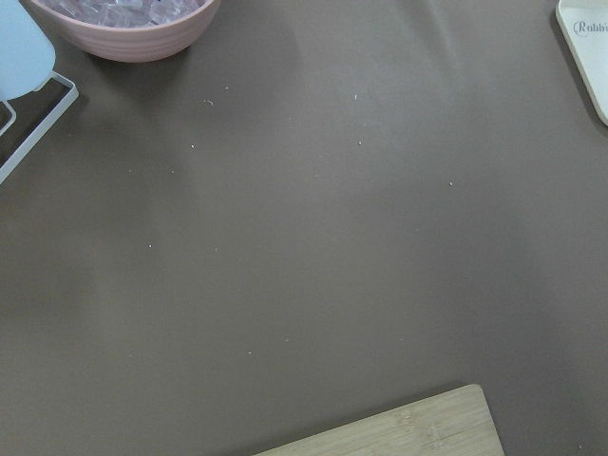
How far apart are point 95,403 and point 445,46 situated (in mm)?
555

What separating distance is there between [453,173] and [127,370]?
0.39 m

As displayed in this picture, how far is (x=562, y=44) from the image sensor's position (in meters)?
0.62

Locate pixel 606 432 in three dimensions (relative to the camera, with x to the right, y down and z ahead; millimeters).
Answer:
(311, 208, 450)

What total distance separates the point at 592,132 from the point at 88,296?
2.051 ft

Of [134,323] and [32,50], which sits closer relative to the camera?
[32,50]

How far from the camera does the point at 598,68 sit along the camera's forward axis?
1.996 ft

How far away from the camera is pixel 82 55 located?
45.3 centimetres

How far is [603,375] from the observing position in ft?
1.54

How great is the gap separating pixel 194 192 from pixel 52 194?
12.6 cm

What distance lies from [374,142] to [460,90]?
14.5cm

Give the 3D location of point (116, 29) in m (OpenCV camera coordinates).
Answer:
(-0.157, -0.168, 0.368)

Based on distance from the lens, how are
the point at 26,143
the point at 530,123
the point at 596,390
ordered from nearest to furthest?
the point at 26,143 < the point at 596,390 < the point at 530,123

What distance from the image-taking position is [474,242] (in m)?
0.49

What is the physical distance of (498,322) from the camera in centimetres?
46.3

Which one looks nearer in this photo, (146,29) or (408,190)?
(146,29)

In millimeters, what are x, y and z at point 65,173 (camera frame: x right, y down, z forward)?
(-224, -54, 413)

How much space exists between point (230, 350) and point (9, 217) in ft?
0.75

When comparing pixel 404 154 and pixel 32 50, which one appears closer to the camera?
pixel 32 50

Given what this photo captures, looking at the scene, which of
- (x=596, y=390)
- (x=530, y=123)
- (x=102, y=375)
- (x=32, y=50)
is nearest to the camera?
(x=32, y=50)

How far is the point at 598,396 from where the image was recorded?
46.1 centimetres

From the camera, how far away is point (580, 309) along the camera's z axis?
0.49 meters

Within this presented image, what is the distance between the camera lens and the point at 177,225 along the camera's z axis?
42.1 cm
